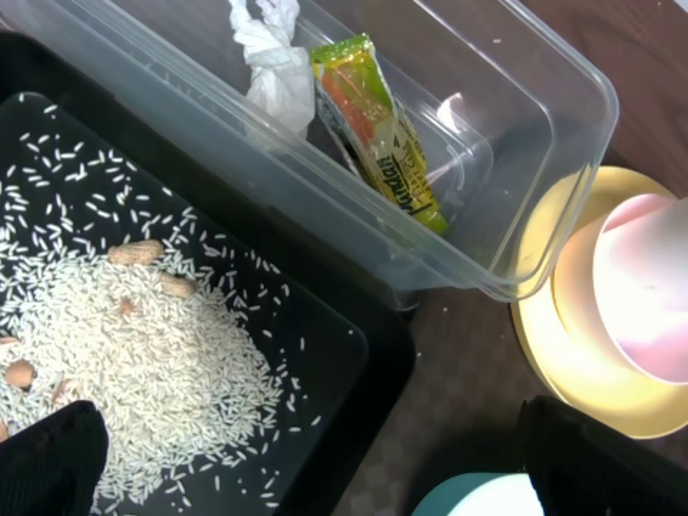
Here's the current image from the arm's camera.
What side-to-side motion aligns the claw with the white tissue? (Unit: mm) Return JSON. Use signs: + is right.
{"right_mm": -14}
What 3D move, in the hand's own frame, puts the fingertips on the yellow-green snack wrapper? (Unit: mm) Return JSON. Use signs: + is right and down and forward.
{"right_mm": 31, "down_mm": -29, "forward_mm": 218}
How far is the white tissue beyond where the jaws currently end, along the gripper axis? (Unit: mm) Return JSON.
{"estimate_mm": 198}
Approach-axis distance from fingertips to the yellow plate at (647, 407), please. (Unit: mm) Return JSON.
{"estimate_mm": 168}
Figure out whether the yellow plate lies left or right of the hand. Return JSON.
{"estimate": "right"}
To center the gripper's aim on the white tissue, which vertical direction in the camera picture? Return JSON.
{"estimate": "up"}
